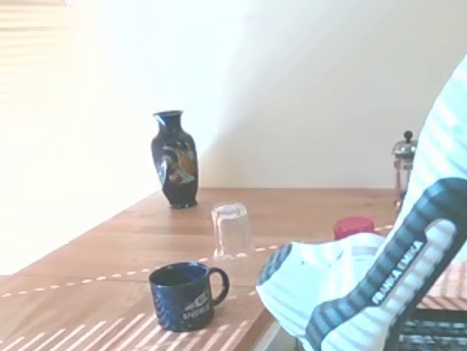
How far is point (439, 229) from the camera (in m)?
0.58
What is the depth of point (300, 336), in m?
0.78
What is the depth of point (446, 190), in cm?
56.8
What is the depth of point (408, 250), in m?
0.60
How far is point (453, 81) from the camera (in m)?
0.59
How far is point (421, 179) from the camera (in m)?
0.59
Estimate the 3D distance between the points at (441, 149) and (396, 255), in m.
0.11
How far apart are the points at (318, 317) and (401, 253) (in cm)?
12.1
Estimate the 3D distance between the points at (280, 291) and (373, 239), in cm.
12.8
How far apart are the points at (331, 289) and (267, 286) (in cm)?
9.6
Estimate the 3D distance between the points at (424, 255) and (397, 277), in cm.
3.4
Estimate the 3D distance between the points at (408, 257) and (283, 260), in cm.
19.7
